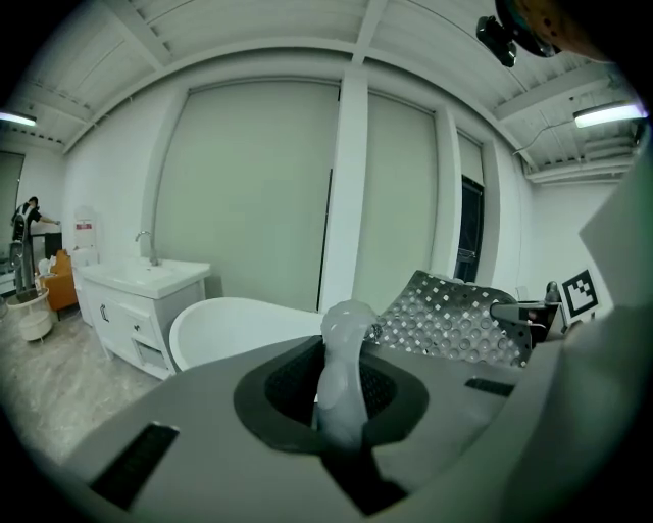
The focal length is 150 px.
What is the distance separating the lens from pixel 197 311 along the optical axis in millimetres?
619

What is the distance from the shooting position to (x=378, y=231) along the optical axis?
1162mm

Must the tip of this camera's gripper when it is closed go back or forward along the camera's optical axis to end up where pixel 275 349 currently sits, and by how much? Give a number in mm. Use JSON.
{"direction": "back", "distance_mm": 29}

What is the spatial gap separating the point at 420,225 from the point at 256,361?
1474 millimetres

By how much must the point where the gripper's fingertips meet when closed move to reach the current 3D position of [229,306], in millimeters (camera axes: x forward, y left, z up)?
(695, 581, -216)

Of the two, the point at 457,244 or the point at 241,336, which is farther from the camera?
the point at 457,244

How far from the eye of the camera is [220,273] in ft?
3.520

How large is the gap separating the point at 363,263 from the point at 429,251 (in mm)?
658

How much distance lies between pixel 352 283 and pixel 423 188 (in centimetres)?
105.6

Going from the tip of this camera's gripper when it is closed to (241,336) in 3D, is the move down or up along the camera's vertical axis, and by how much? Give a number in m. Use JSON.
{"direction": "down", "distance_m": 0.362}

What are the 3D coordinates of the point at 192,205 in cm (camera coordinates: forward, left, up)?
(96.1, 106.5, 44.3)

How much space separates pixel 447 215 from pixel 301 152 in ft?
4.290

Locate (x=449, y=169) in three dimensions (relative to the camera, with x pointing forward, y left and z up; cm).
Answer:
(103.8, -110.1, 82.7)

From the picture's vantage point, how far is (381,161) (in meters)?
1.075

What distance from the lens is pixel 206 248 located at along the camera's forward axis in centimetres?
102.9

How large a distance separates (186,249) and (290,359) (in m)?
1.468

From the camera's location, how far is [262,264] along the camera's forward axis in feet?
3.626

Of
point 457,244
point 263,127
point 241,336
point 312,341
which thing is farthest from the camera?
point 457,244

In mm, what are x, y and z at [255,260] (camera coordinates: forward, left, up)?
(1095, 528, 3)

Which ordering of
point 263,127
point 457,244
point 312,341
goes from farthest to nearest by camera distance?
point 457,244
point 263,127
point 312,341

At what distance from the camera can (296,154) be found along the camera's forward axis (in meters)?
1.004

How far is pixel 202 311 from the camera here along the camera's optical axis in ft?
2.128

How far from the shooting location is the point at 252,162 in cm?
97.5

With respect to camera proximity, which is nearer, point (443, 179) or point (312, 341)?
point (312, 341)

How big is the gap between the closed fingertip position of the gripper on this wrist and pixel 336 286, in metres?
0.952

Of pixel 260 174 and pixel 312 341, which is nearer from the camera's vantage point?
pixel 312 341

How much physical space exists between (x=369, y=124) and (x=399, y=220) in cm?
85.7
